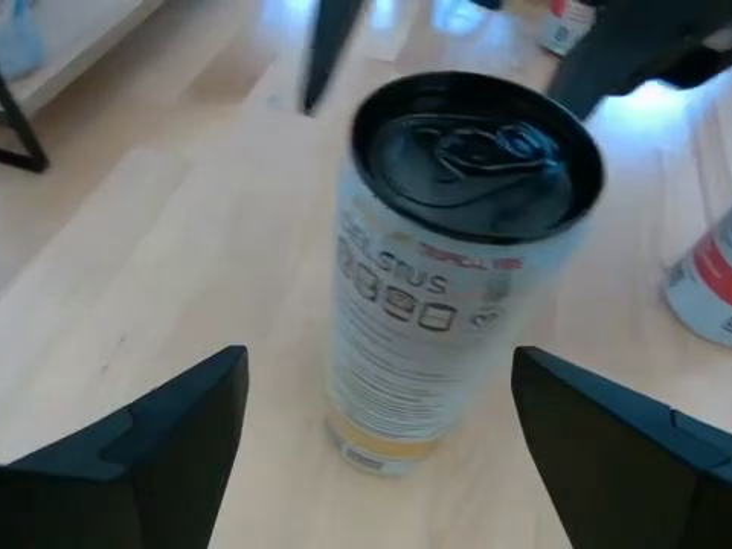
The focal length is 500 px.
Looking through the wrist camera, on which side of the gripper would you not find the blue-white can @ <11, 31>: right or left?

right

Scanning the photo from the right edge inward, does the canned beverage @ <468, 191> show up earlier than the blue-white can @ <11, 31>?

yes

